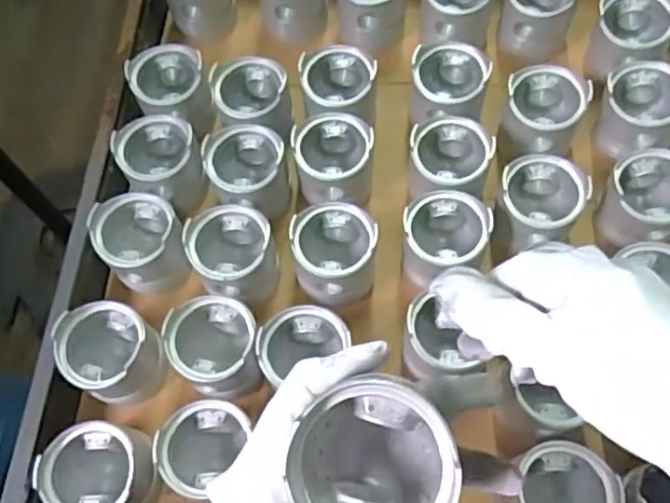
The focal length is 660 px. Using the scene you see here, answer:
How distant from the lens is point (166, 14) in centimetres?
87.0

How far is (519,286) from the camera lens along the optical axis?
0.32 meters

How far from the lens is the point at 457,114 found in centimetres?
72.4

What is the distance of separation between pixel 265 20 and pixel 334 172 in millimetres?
285

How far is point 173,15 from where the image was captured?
0.86 metres

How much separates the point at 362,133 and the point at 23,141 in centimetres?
125.1

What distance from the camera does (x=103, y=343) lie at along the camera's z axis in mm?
664

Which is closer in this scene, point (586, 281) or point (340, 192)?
point (586, 281)

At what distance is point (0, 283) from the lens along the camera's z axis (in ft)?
4.67

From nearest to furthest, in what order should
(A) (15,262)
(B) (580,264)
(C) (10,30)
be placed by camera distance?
(B) (580,264), (A) (15,262), (C) (10,30)

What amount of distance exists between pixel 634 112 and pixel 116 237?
58.6cm

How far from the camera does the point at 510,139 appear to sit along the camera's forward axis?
0.75 m

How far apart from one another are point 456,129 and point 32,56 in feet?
4.40

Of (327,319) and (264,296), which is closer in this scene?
(327,319)

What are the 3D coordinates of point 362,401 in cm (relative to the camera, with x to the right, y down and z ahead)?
(1.5, 7.9, 34.8)

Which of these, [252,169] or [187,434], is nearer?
[187,434]

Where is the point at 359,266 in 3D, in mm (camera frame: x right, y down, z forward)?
(24, 15, 658)

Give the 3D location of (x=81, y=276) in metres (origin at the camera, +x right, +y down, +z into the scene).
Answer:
(-0.267, 0.026, 0.700)

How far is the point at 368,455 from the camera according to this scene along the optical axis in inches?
15.20

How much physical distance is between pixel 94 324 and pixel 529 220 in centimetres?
44.4

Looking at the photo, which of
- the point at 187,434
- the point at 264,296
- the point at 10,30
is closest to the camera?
the point at 187,434

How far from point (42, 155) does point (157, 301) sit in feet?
3.63

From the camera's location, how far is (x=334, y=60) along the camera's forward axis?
0.77 metres
